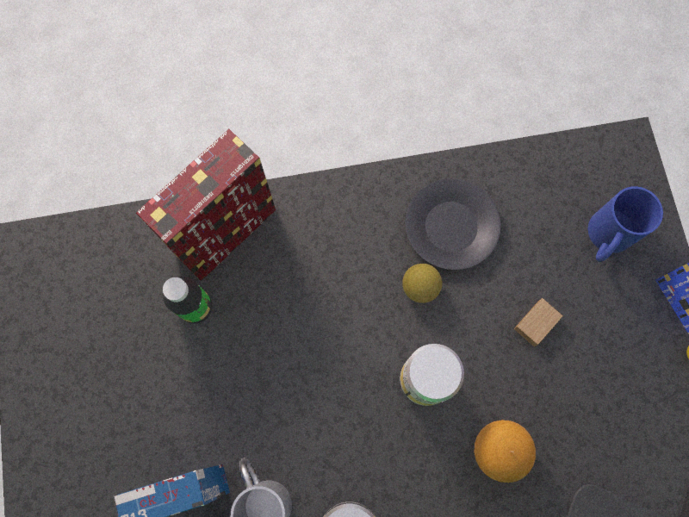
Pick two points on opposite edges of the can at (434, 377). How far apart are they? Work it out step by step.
Actual size ≈ 7.2 cm
Endpoints: (411, 355), (452, 395)
Apparent size = √((452 - 411)² + (395 - 355)²) = 57 px
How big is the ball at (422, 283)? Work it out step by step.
Actual size ≈ 5.4 cm
Endpoints: (402, 283), (441, 283)
Apparent size = 441 - 402 = 39 px
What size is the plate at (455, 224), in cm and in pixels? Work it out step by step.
Actual size ≈ 14.0 cm
Endpoints: (406, 224), (499, 224)
Apparent size = 499 - 406 = 93 px
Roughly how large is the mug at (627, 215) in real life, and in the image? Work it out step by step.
Actual size ≈ 10.9 cm
Endpoints: (592, 240), (656, 197)
Apparent size = √((656 - 592)² + (240 - 197)²) = 77 px
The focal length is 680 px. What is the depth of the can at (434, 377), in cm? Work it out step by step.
Distance from the camera = focal length · actual size / apparent size = 680 · 7.2 / 57 = 85.9 cm
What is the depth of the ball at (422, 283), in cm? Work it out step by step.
Distance from the camera = focal length · actual size / apparent size = 680 · 5.4 / 39 = 94.2 cm
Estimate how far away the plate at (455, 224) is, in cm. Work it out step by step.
Distance from the camera = focal length · actual size / apparent size = 680 · 14.0 / 93 = 102.4 cm
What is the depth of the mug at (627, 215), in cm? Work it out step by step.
Distance from the camera = focal length · actual size / apparent size = 680 · 10.9 / 77 = 96.3 cm
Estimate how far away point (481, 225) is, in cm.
102.9
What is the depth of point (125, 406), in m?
0.970
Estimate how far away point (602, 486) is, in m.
0.942
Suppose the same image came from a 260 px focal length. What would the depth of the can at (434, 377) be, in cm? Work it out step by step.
Distance from the camera = focal length · actual size / apparent size = 260 · 7.2 / 57 = 32.8 cm
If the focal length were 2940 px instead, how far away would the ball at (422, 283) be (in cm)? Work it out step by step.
Distance from the camera = focal length · actual size / apparent size = 2940 · 5.4 / 39 = 407.1 cm
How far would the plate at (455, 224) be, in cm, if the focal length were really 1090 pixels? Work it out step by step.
Distance from the camera = focal length · actual size / apparent size = 1090 · 14.0 / 93 = 164.1 cm
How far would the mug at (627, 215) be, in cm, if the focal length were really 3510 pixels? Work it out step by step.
Distance from the camera = focal length · actual size / apparent size = 3510 · 10.9 / 77 = 496.9 cm
